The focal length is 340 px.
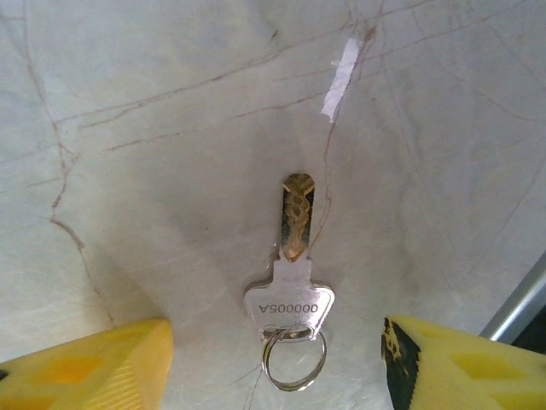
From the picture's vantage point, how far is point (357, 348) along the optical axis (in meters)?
0.11

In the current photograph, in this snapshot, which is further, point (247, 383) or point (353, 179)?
point (247, 383)

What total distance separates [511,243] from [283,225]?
0.07 metres

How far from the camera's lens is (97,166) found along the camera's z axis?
6.6 centimetres

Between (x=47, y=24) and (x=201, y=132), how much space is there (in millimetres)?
30

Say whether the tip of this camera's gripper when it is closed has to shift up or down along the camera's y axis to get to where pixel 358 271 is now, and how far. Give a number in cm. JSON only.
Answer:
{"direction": "up", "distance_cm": 1.7}

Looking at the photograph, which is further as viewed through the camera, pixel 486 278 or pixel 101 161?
pixel 486 278

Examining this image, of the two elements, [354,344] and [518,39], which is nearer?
[518,39]

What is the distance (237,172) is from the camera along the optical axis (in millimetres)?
72

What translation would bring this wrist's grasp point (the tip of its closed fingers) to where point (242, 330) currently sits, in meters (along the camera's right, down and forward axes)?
(-0.009, 0.001, 0.004)

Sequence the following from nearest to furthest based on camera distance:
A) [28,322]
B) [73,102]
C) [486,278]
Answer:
[73,102] → [28,322] → [486,278]

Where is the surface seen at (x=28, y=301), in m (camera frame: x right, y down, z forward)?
(-0.057, 0.022, 0.078)

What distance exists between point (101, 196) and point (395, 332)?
75mm

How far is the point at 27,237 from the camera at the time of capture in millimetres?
70

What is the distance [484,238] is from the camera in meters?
0.10

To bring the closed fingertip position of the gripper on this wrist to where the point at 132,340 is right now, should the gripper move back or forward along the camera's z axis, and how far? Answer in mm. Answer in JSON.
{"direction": "back", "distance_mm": 17}

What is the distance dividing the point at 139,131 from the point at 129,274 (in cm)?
3.5

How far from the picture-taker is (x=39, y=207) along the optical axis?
0.07 metres

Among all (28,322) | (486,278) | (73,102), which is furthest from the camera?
(486,278)

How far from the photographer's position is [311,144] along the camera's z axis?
72 millimetres

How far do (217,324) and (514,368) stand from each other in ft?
0.22

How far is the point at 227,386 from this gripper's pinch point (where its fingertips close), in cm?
3.2

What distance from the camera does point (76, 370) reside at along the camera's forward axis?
7.3 centimetres

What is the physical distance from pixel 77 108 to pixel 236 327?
0.07 metres

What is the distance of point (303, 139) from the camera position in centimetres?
7.1

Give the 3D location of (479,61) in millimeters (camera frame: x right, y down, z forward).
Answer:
(44, -30, 69)

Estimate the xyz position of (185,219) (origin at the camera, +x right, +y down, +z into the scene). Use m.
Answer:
(-0.019, 0.003, 0.075)
